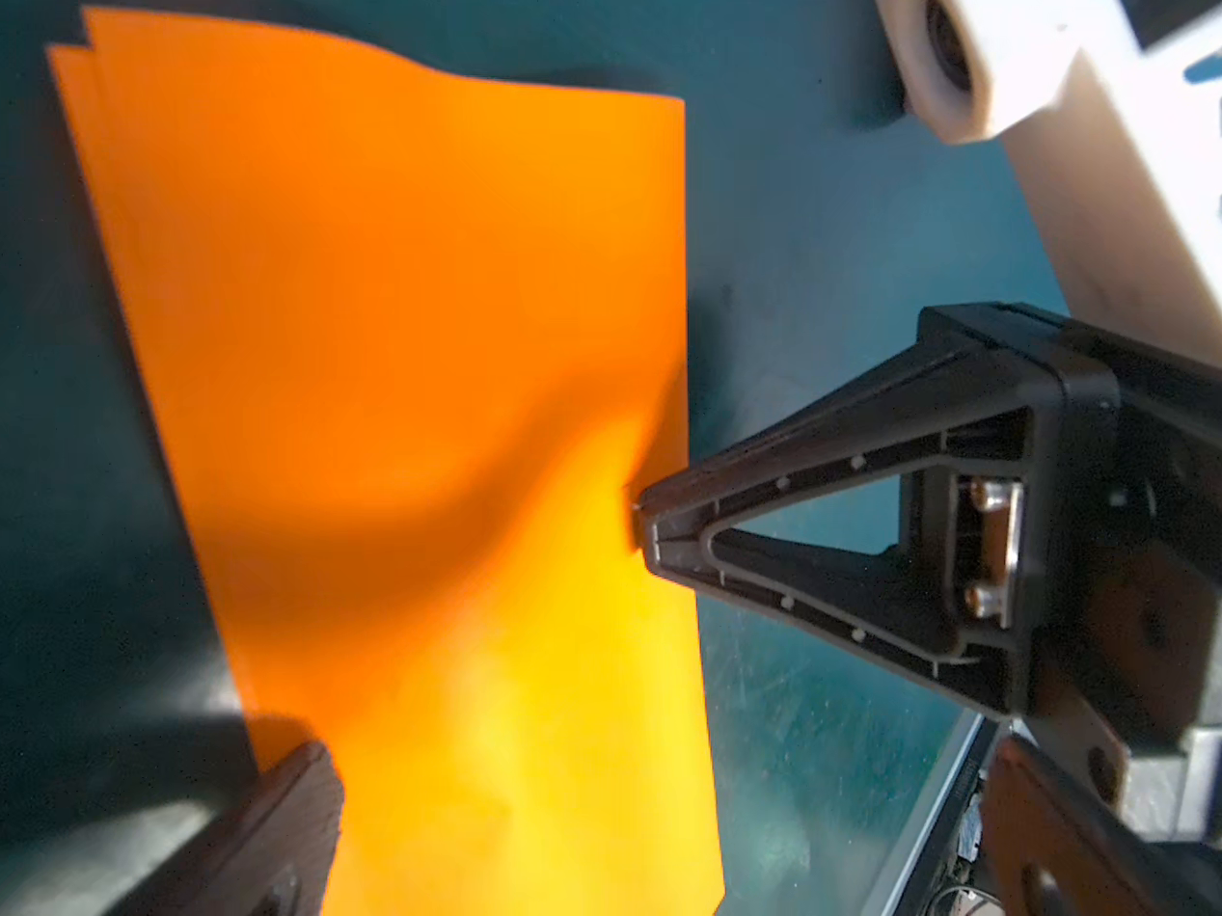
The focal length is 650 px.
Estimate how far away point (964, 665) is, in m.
0.129
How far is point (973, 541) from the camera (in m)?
0.125
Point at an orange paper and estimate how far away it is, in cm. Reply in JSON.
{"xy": [398, 243], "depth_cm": 9.6}
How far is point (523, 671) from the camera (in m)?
0.122
